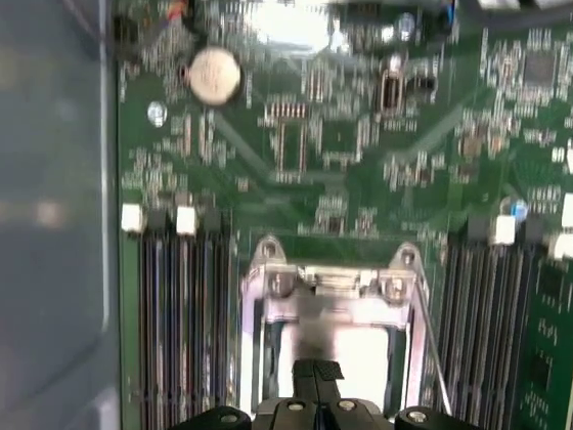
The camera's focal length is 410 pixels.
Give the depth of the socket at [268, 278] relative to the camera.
Along the camera's viewing axis, the socket at [268, 278] is 164 millimetres out.

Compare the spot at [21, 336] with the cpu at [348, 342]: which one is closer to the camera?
Measured from the camera, the closer of the spot at [21, 336] and the cpu at [348, 342] is the spot at [21, 336].

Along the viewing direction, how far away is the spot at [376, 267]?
From where the picture was taken, the spot at [376, 267] is about 166 millimetres away.

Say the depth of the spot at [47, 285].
Looking through the camera, the spot at [47, 285] is about 129 millimetres away.

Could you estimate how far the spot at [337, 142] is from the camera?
The camera is separated from the spot at [337, 142] by 162 millimetres.

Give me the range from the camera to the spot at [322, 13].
The spot at [322, 13] is at a depth of 157 millimetres.

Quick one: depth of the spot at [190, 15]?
From where the picture was taken, the spot at [190, 15] is about 145 millimetres away.

